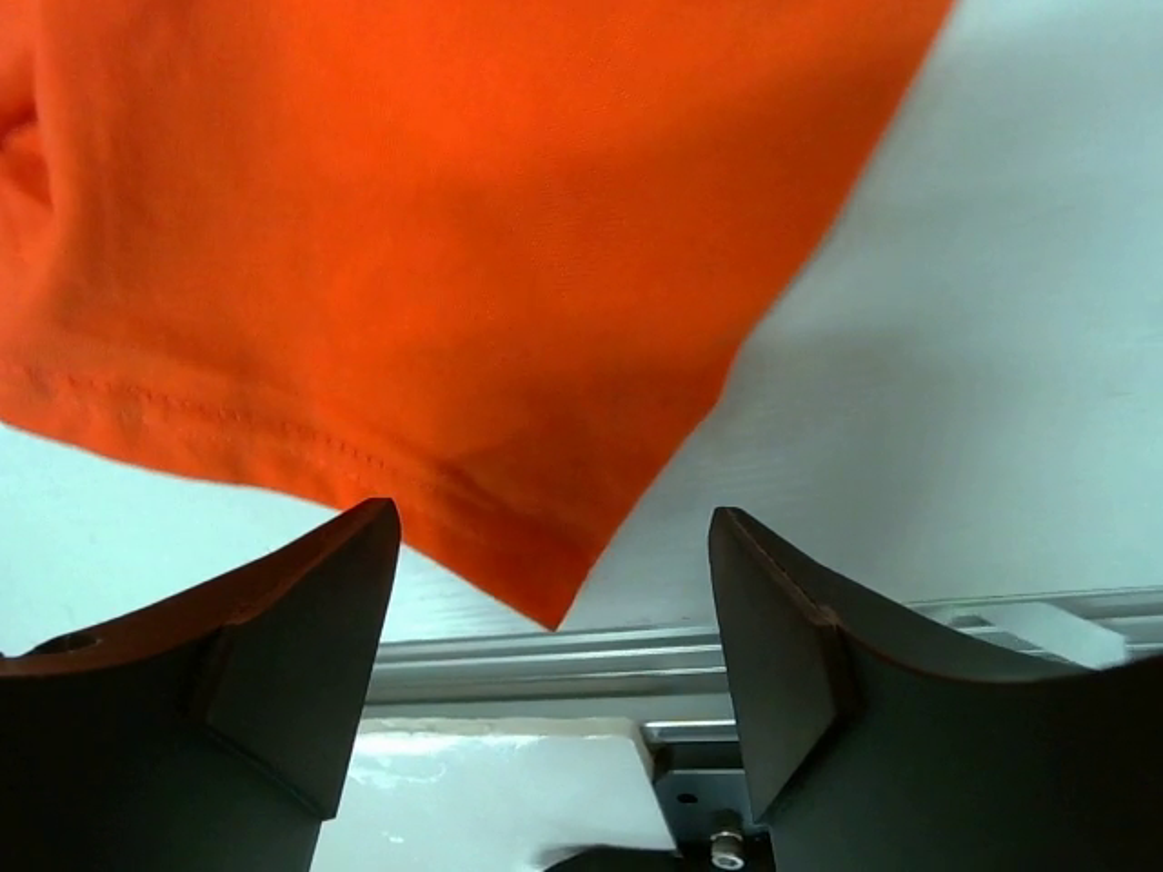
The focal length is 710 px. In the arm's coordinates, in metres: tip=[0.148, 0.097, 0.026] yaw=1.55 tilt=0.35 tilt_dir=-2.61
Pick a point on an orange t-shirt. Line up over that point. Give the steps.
Orange t-shirt: at (446, 258)
Where the gripper would land: (568, 480)
Gap right in the image: about -0.024 m
Gap up in the image: about 0.051 m
Image right, in the arm's axes = (cos(yaw), sin(yaw)) = (cos(1.55), sin(1.55)) = (0.021, 1.000)
Image up, in the arm's axes = (-sin(yaw), cos(yaw)) = (-1.000, 0.021)
Move = gap right * image right + gap up * image up = -0.024 * (0.021, 1.000) + 0.051 * (-1.000, 0.021) = (-0.052, -0.023) m
New position = tip + move = (0.148, 0.097) + (-0.052, -0.023) = (0.096, 0.074) m
Distance to move = sqrt((-0.052)^2 + (-0.023)^2) = 0.057 m
Lined up to begin with (within 0.02 m)? 0.057 >= 0.02, so no
